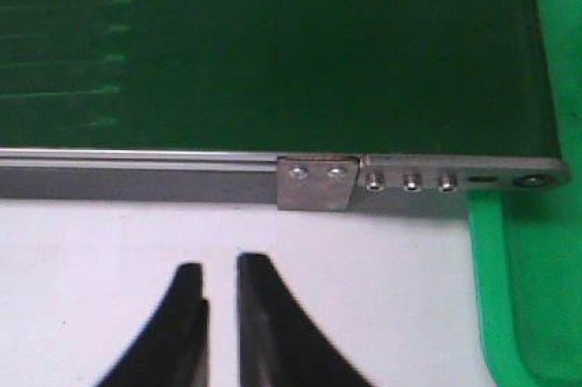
My fingers vs the green tray at (570, 258): how far apart, left to right? I need it in cm. Answer in a sentence.
The off-center distance of the green tray at (570, 258) from the gripper centerline is 15.6 centimetres to the right.
How far should I advance the hand so its fingertips are level with the green tray at (570, 258)? I need it in cm. Answer in a sentence.
Counting only the direction the gripper points, the green tray at (570, 258) is ahead of the jaw tips by 17.4 centimetres.
